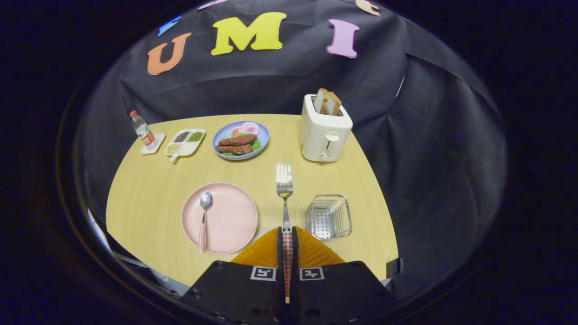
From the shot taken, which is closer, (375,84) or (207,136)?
(207,136)

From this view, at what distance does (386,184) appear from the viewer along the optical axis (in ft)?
2.610

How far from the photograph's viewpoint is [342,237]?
30.8cm

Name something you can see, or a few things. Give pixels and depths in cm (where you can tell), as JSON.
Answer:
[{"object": "spoon", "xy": [204, 216], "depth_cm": 29.3}, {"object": "fork", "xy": [284, 189]}, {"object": "plate", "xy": [230, 221], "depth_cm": 30.7}, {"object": "holder", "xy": [328, 216], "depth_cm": 34.2}]

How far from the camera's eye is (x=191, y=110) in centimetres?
60.3

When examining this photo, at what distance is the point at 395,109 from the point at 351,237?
79.2 centimetres

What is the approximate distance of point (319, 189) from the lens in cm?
40.7

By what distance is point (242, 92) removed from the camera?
0.589 meters

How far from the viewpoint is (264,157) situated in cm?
46.7

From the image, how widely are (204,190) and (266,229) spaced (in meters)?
0.199

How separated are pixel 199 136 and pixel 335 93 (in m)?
0.669

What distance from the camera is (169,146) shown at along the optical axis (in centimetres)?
41.6

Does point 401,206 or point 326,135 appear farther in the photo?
point 401,206

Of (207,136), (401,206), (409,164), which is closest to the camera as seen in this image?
(207,136)

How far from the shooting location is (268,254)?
3.06 inches

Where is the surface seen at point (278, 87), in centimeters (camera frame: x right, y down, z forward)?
(-6.9, -42.6, 59.4)

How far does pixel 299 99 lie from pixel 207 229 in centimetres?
72.1

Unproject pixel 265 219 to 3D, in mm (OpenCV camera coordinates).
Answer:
(-68, 152, 331)
